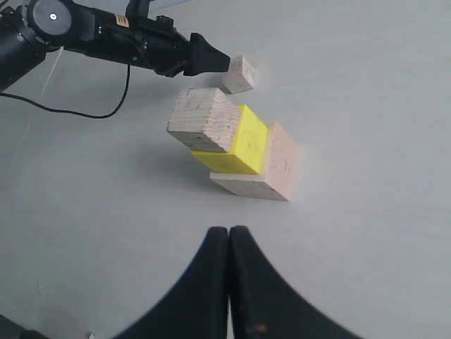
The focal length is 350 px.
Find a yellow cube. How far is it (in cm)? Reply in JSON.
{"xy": [243, 159], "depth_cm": 37.0}
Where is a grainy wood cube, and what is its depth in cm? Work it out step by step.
Position in the image: (204, 119)
Endpoints: (173, 109), (236, 128)
Span in pixels = √((236 - 173)² + (128 - 109)²) = 66 px
Physical span ≈ 6.7 cm
Distance = focal length · physical span / span in pixels = 350 · 6.7 / 66 = 35.5 cm
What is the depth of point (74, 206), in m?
0.680
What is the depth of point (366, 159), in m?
0.428
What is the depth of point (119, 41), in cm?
43.1
